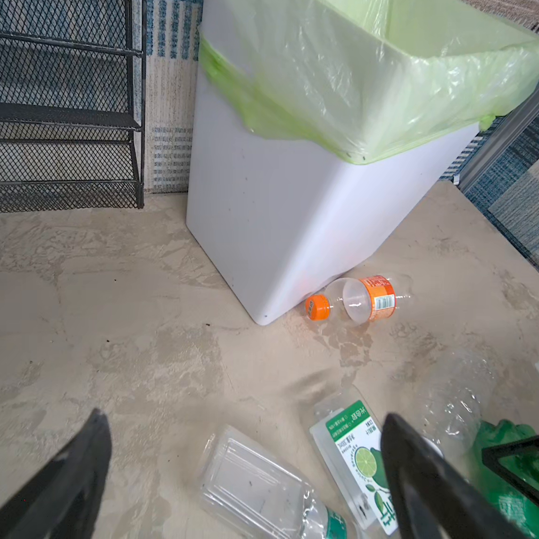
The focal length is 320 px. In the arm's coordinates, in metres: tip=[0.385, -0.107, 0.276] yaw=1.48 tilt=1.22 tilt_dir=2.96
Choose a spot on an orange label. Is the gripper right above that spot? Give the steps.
Orange label: pixel (381, 290)
Going straight down, the gripper lands at: (177, 516)
Gap right in the picture ≈ 0.233 m
Gap up in the picture ≈ 0.215 m
Picture right, in the arm's axes = (cos(yaw), sin(yaw)) = (cos(1.48), sin(1.48)) = (0.091, 0.996)
Picture up, in the arm's axes = (-sin(yaw), cos(yaw)) = (-0.996, 0.091)
Move = gap right × picture right + gap up × picture up = 0.233 × (0.091, 0.996) + 0.215 × (-0.996, 0.091) = (-0.193, 0.252) m
Goal = tip + move = (0.385, -0.107) + (-0.193, 0.252) = (0.192, 0.145) m
Length of the move = √((-0.193)² + 0.252²) = 0.317 m
Lined up (within 0.02 m)? 0.317 ≥ 0.02, so no
